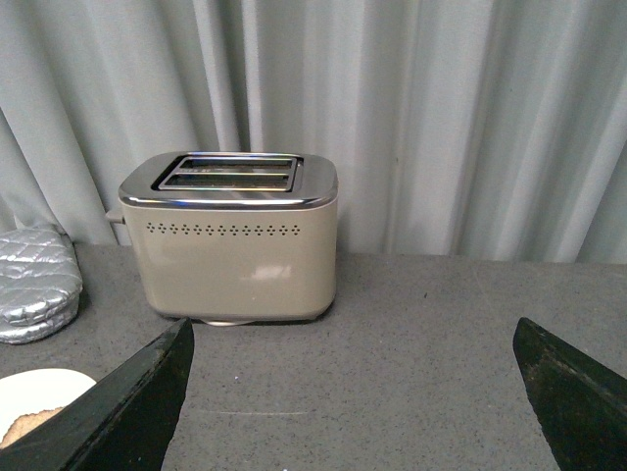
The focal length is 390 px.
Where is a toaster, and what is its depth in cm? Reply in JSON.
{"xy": [233, 230], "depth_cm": 42.7}
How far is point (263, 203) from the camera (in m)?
0.411
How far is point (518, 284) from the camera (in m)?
0.593
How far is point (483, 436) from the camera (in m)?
0.377
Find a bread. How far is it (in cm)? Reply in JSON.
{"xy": [26, 422], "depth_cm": 38.0}
